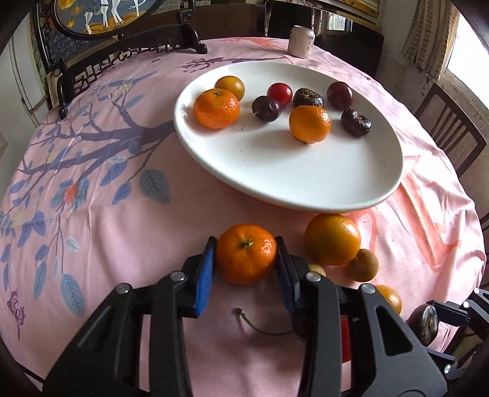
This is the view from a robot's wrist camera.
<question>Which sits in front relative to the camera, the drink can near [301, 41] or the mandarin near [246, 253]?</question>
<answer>I'd say the mandarin.</answer>
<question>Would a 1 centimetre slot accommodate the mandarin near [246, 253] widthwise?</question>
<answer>No.</answer>
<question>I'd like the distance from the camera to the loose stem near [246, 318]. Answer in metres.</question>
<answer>Somewhere near 0.099 metres.</answer>
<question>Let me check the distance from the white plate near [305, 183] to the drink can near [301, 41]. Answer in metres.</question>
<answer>They're about 0.425 metres apart.</answer>
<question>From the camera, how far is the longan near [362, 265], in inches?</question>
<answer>Approximately 4.0 inches.</answer>
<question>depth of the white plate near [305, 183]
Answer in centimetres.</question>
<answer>Approximately 15.0 centimetres.</answer>
